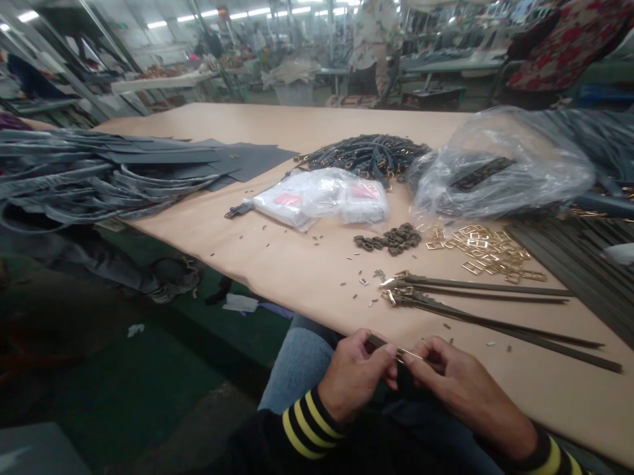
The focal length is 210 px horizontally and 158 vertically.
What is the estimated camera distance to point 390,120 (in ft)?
4.499

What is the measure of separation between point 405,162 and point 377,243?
1.185ft

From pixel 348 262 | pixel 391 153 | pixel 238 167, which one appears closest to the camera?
pixel 348 262

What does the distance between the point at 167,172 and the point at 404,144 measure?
2.376 feet

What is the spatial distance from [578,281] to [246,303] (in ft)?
3.822

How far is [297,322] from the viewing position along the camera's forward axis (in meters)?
0.373

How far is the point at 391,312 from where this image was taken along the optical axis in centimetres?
31.4

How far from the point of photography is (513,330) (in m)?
0.278

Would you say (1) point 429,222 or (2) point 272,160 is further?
(2) point 272,160

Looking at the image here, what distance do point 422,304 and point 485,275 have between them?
0.448 feet

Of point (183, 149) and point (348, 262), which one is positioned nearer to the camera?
point (348, 262)

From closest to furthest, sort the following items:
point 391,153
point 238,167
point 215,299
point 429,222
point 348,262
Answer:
point 348,262, point 429,222, point 391,153, point 238,167, point 215,299

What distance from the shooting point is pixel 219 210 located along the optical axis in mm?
558

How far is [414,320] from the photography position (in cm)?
30.1

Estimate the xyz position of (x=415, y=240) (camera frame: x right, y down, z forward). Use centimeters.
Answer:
(18.9, 0.7, 40.3)

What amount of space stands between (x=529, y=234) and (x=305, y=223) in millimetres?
429

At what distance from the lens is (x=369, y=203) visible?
440 millimetres

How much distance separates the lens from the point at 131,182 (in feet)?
1.799

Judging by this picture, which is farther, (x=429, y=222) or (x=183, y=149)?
(x=183, y=149)

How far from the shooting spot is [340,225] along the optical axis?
457mm

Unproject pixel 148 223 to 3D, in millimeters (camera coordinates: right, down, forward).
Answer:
(-443, -50, 555)

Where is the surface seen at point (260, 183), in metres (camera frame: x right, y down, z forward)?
(-0.174, -0.221, 0.653)

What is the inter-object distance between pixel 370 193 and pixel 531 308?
36.7cm
